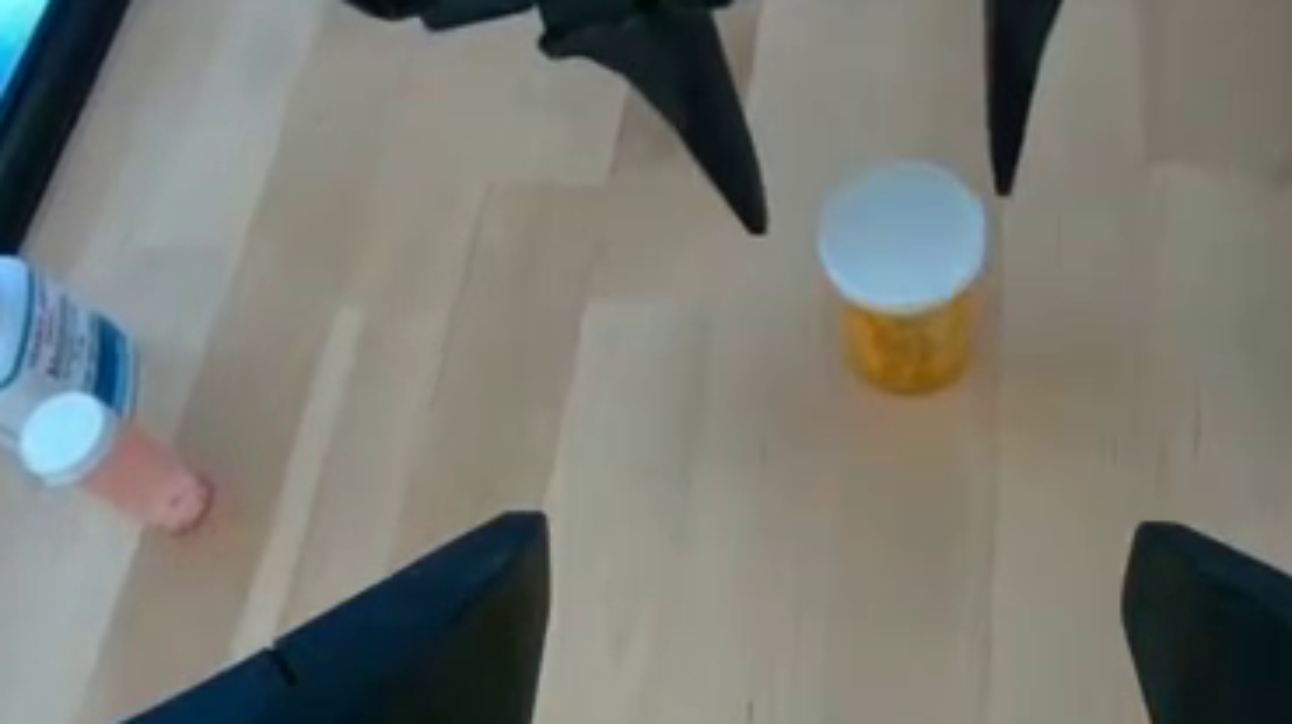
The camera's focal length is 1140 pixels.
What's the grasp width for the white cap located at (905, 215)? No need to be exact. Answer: 4 centimetres
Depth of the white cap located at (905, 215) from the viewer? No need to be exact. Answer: 31 centimetres
